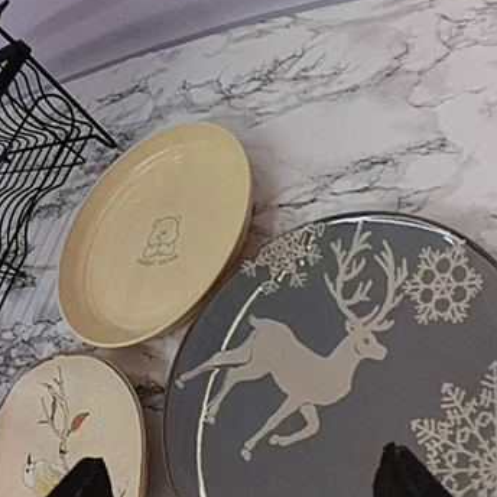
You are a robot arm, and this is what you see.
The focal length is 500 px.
If the grey reindeer plate at column 360, row 379 is the target, which direction of camera turn would correct the aim, left or right?

right

To remove the part of the grey reindeer plate at column 360, row 379 from the shot by discarding one half, left or right, which half goes?

right

